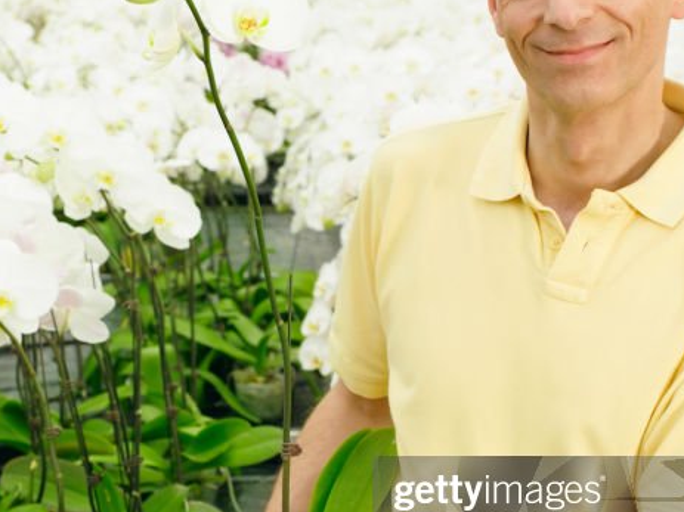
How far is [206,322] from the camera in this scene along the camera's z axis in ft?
11.1

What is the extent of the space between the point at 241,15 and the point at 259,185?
4197mm

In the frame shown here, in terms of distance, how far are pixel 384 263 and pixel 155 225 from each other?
0.52 metres

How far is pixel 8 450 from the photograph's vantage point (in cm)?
318

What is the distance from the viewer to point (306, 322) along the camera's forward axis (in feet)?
8.69

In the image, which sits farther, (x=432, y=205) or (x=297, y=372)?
(x=297, y=372)

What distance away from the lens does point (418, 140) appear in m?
1.59

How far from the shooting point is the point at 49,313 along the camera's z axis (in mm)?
1848

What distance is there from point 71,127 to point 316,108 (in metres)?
1.74

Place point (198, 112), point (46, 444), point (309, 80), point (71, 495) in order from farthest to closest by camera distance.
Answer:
1. point (309, 80)
2. point (198, 112)
3. point (71, 495)
4. point (46, 444)

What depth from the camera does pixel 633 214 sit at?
1416mm

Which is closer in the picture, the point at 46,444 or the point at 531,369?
the point at 531,369

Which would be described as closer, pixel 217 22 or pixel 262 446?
pixel 217 22

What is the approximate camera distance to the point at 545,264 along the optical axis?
1449mm

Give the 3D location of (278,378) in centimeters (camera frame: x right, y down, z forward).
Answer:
(-14, 28, 324)

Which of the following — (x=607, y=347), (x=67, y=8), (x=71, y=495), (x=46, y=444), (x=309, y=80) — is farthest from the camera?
(x=67, y=8)

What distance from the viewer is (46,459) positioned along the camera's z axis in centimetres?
221

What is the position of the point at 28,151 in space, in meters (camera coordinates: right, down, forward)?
(-0.42, -0.14, 1.91)

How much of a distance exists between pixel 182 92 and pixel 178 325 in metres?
0.57

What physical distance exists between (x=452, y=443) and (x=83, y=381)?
1585 mm

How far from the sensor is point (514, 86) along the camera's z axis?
9.93 feet

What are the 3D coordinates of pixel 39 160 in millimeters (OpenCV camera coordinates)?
(-407, -130, 1927)

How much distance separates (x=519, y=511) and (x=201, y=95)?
199 centimetres
